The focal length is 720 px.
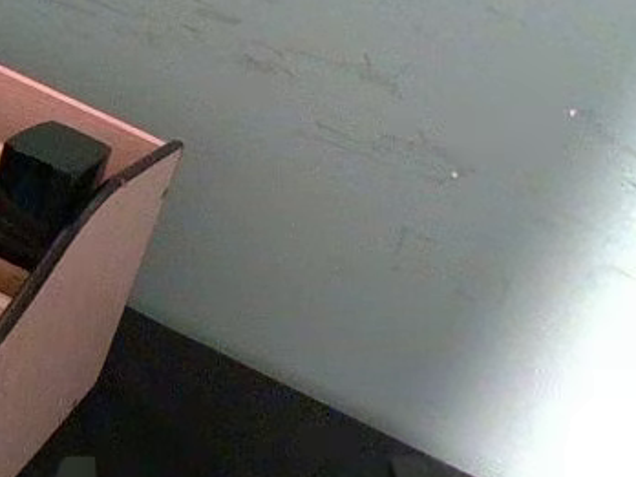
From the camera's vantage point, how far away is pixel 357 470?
0.392 metres

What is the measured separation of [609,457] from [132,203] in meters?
0.321

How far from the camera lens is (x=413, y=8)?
0.372 m

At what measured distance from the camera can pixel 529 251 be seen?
1.331 ft

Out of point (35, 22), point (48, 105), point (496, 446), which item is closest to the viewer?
point (48, 105)

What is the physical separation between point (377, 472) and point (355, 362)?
0.069 meters

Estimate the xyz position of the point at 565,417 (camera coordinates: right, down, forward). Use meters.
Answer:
(0.139, 0.103, 0.434)

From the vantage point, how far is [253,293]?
1.433 feet

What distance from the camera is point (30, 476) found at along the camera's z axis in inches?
11.45

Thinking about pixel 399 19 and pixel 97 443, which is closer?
pixel 97 443

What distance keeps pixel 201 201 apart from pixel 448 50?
6.23 inches

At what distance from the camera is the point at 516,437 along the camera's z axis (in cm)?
44.2

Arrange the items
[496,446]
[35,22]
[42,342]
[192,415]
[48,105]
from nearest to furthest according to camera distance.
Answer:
[42,342]
[48,105]
[192,415]
[35,22]
[496,446]

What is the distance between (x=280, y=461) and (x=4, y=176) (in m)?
0.218

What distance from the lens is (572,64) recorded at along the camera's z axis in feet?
1.221

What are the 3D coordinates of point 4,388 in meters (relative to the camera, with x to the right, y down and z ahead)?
(-0.103, 0.049, 0.224)

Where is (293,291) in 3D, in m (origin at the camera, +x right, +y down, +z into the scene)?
(-0.016, 0.032, 0.432)

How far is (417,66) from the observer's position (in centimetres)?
38.1

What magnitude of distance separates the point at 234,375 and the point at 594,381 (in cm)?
20.1

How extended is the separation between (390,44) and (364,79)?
2.1cm

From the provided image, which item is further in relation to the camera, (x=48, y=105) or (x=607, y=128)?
(x=607, y=128)

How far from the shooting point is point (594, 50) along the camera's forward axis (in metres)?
0.369

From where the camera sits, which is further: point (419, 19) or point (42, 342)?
point (419, 19)
